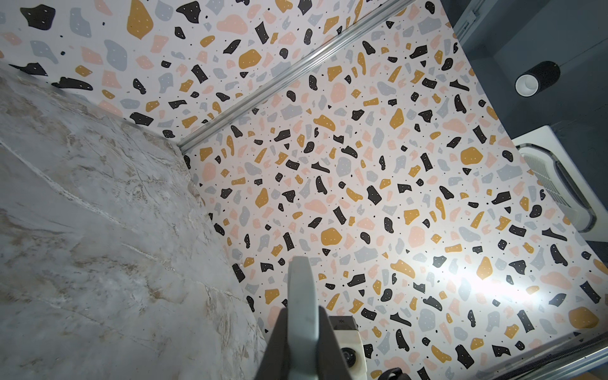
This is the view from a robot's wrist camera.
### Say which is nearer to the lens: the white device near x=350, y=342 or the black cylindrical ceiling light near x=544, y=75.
white device

